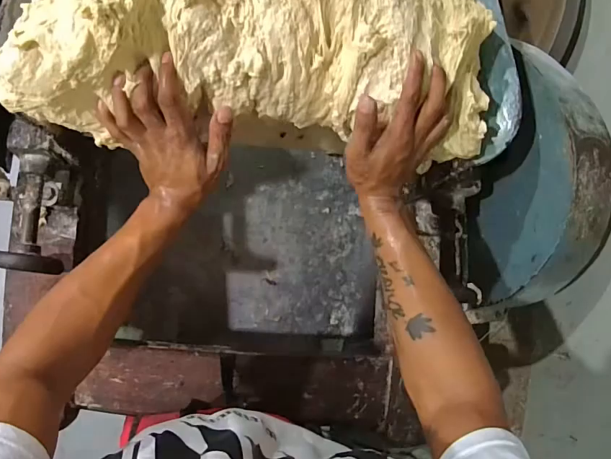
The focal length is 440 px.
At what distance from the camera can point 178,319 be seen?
977mm

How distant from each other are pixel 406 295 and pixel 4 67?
44.8 centimetres

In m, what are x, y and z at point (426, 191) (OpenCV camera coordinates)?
(0.185, -0.056, 0.652)

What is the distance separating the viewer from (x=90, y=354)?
0.352 meters

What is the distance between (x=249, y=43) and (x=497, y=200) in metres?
0.481

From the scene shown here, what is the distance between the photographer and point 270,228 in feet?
3.354

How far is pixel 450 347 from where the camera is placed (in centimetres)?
39.3

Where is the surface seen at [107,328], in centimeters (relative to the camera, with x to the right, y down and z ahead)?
(-18.0, 9.3, 37.4)

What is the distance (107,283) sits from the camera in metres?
0.374

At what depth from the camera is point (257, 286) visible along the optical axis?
1.025 metres

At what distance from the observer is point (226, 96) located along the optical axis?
1.394ft

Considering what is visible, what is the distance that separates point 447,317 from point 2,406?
39.0 cm

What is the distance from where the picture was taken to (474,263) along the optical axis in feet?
2.421

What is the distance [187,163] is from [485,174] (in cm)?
51.6

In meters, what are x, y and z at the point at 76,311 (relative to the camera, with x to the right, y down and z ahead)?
(-0.196, 0.073, 0.343)

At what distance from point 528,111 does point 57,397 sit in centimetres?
68.7

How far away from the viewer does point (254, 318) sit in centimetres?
101.6
